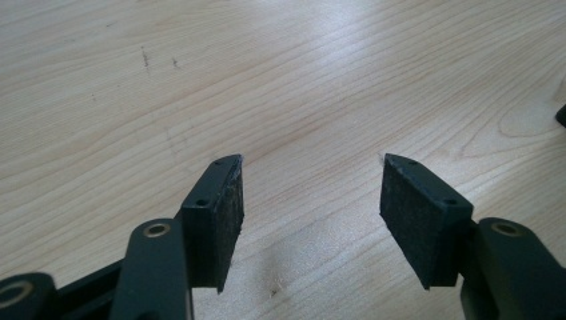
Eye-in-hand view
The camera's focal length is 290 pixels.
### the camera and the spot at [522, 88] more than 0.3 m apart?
no

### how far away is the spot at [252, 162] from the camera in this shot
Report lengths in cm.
16.6 cm or so.

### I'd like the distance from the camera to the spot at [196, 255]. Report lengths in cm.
Close to 7.4 cm.

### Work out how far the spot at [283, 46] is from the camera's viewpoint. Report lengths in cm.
I'd say 22.0 cm.

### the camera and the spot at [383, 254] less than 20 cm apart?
yes

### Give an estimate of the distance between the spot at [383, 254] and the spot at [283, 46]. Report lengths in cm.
Around 16.3 cm, point to point.

